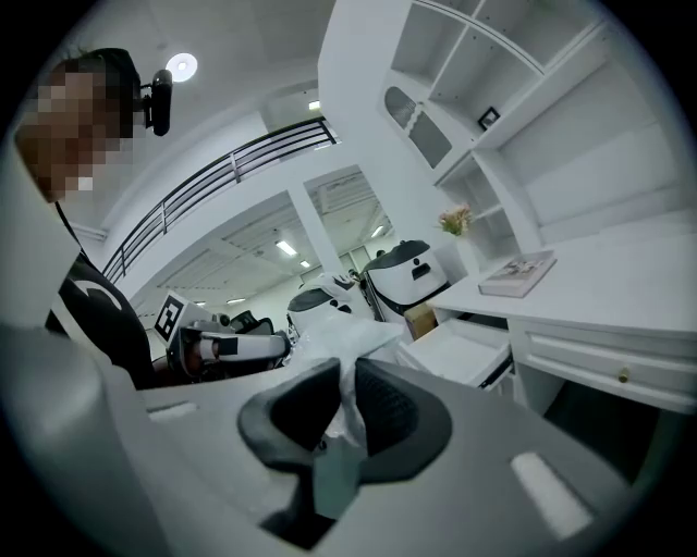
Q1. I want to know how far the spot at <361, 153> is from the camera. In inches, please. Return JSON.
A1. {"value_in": 71.6}

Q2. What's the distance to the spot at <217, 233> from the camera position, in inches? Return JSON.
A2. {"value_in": 73.7}

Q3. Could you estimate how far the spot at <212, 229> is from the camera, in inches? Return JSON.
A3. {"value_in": 68.1}

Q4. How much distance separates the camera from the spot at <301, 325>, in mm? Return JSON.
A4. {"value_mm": 1026}

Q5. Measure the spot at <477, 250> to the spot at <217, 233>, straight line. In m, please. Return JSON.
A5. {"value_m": 2.798}

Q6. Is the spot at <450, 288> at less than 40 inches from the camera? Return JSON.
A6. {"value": true}

